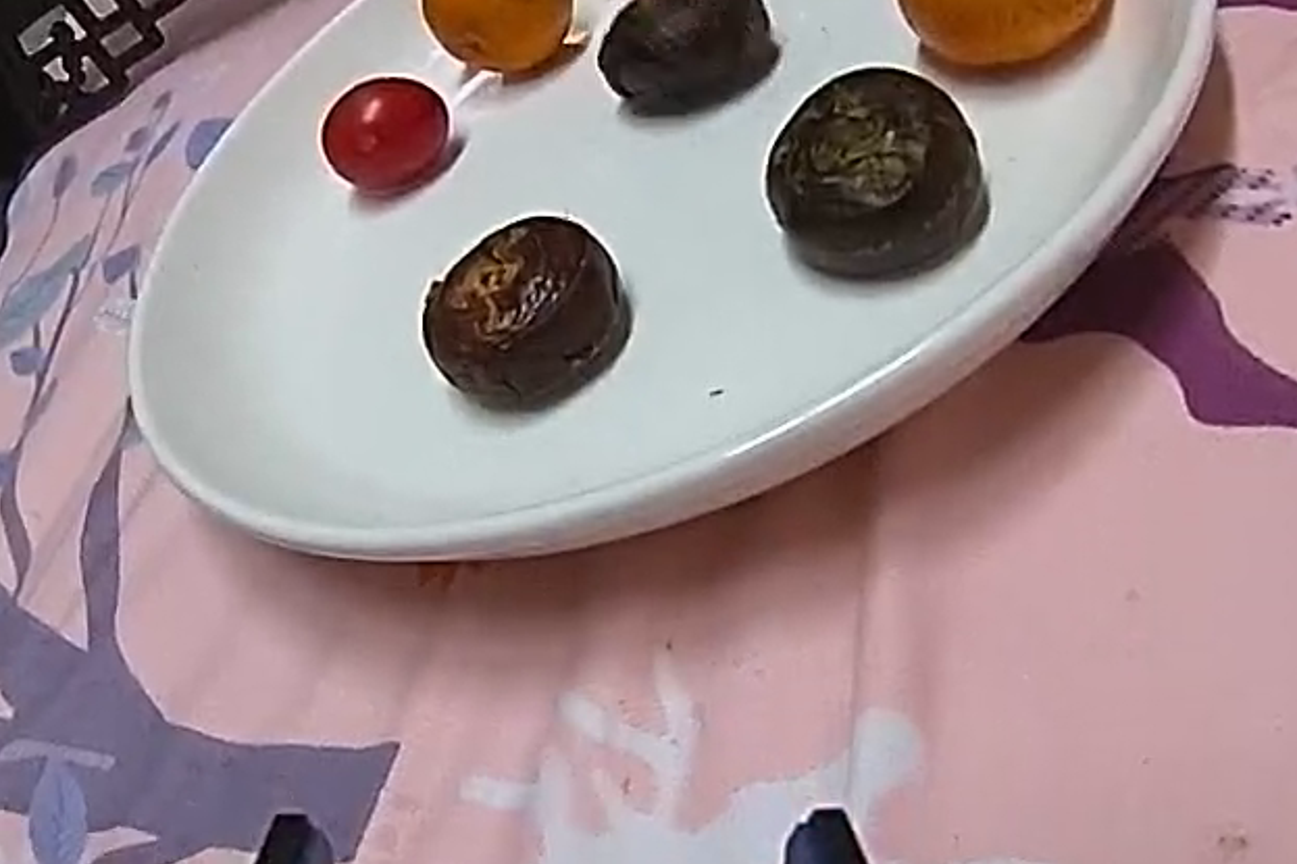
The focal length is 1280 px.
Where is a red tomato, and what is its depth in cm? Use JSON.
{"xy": [384, 128], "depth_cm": 31.3}
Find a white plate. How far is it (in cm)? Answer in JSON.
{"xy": [292, 400], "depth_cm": 28.6}
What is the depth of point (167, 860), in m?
0.23
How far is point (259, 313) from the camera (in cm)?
31.2
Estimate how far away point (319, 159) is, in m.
0.34
